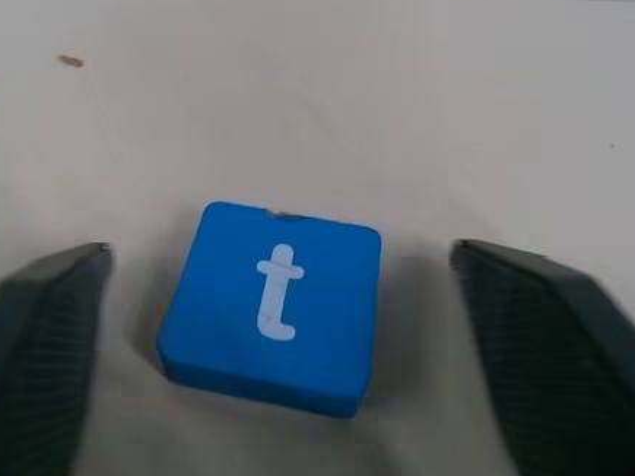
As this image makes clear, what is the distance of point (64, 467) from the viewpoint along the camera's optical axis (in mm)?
73

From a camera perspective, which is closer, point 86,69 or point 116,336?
point 116,336

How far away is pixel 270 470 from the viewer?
8.6cm

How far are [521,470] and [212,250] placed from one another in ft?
0.19

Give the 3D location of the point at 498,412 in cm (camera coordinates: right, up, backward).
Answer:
(2.6, -2.5, -8.7)

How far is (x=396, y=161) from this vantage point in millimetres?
123

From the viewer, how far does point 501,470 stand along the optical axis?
88 millimetres

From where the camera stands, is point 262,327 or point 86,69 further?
point 86,69

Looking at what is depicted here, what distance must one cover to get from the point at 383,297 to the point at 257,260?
2.4 cm

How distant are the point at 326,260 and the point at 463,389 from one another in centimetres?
3.1

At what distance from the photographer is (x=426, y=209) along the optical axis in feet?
0.38

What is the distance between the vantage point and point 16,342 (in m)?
0.06

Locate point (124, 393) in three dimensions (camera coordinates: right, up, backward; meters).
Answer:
(-0.031, -0.025, -0.089)

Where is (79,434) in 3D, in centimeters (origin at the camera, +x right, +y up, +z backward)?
(-3.5, -2.9, -8.1)

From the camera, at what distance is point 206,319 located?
0.298 ft

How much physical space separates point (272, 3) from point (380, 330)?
0.334ft

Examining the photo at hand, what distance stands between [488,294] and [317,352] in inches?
1.09

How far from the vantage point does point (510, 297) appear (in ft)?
0.28

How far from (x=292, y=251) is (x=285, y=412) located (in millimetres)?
27

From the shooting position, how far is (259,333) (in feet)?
0.30
